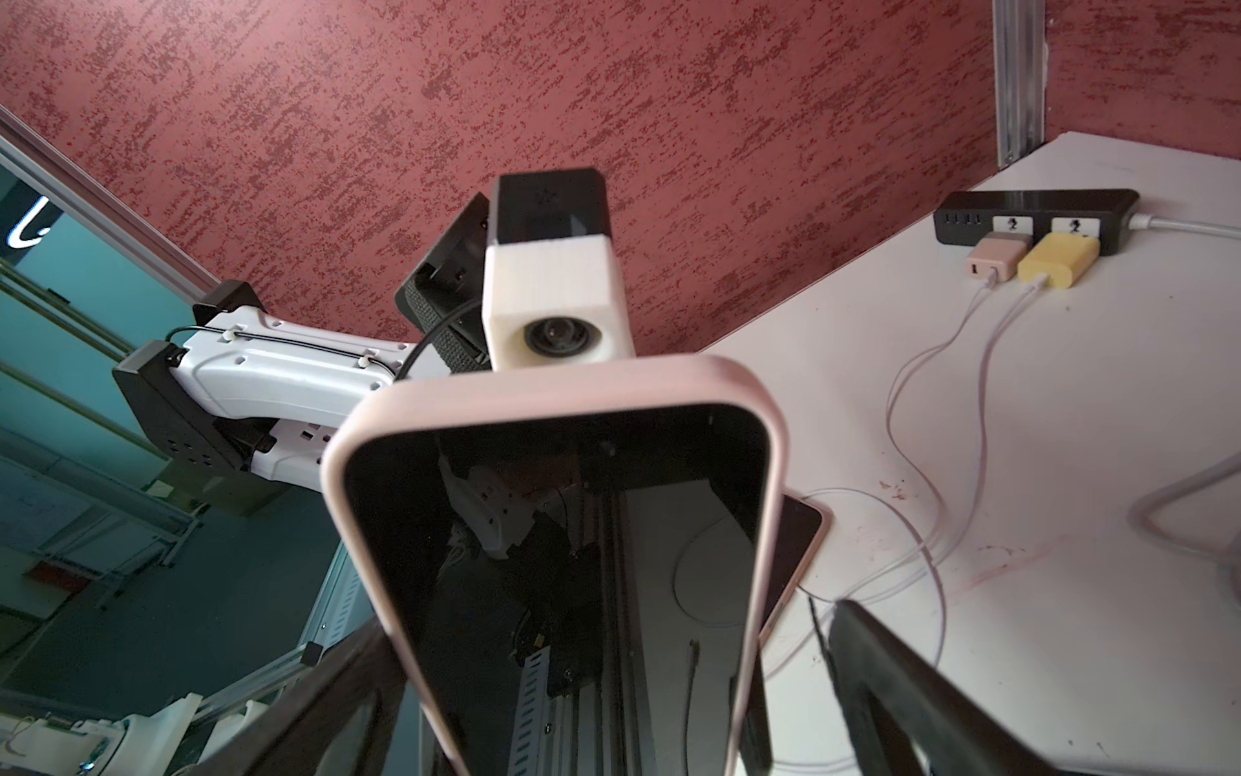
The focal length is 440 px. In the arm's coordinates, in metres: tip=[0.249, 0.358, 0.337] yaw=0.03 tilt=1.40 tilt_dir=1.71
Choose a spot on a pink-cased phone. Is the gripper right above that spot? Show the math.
Pink-cased phone: at (666, 381)
Spot straight below the gripper: (615, 627)
Gap right in the picture ≈ 0.036 m
Gap up in the picture ≈ 0.007 m
Picture right, in the arm's axes = (cos(yaw), sin(yaw)) = (cos(0.03), sin(0.03)) = (1.000, 0.030)
Picture up, in the arm's axes = (-sin(yaw), cos(yaw)) = (-0.030, 1.000)
Move = gap right * picture right + gap up * picture up = 0.036 * (1.000, 0.030) + 0.007 * (-0.030, 1.000) = (0.036, 0.008) m
New position = tip + move = (0.249, 0.358) + (0.036, 0.008) = (0.285, 0.366) m
Distance to move = sqrt(0.036^2 + 0.008^2) = 0.037 m
Lined up (within 0.02 m)? 0.037 >= 0.02, so no
